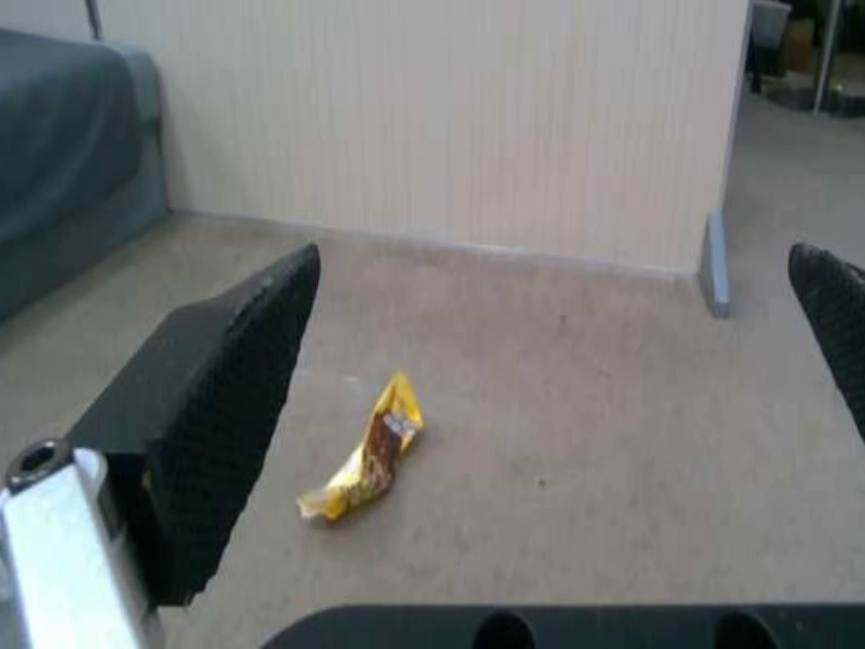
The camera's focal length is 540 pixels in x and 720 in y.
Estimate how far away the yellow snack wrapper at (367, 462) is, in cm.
64.8
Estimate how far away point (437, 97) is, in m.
1.093
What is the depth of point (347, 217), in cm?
121.7
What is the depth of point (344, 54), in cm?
109.0
